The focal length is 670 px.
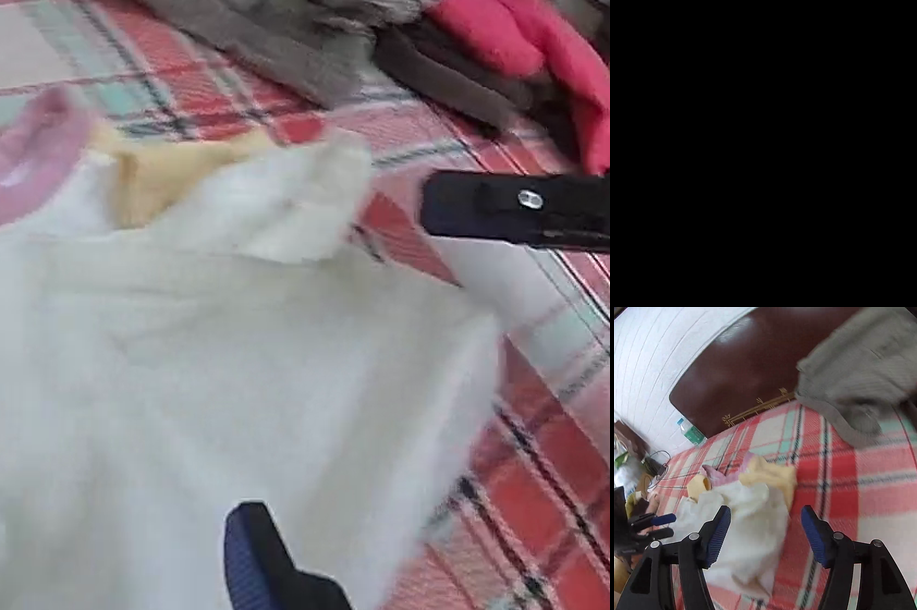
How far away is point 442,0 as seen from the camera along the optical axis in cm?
38.1

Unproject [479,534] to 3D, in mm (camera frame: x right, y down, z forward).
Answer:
(70, 82, 238)

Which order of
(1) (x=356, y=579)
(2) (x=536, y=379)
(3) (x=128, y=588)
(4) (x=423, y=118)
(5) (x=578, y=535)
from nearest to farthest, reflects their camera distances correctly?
(3) (x=128, y=588), (1) (x=356, y=579), (5) (x=578, y=535), (2) (x=536, y=379), (4) (x=423, y=118)

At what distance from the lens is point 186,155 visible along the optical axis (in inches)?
9.41

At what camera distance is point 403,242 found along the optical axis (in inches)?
12.97

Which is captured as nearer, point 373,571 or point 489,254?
point 373,571

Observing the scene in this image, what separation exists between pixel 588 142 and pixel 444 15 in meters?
0.17

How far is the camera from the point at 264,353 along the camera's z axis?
8.85 inches

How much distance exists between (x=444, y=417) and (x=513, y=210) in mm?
73

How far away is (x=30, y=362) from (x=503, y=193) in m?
0.16

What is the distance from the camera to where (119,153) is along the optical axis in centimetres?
24.5

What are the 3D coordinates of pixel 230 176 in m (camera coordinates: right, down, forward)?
(-0.026, -0.047, 0.242)

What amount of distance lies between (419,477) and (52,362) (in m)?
0.12

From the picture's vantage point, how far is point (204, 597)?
0.558 ft

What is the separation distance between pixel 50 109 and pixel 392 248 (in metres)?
0.17

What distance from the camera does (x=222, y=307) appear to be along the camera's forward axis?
0.23 m

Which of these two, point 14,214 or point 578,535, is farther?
point 578,535

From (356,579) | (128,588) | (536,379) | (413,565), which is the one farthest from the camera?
(536,379)

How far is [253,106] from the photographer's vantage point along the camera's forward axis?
0.35m

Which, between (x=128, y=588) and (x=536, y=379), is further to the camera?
(x=536, y=379)

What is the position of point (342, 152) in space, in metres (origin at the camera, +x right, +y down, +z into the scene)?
(0.017, -0.060, 0.263)

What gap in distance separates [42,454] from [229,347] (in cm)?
7.3

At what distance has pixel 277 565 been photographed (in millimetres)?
98
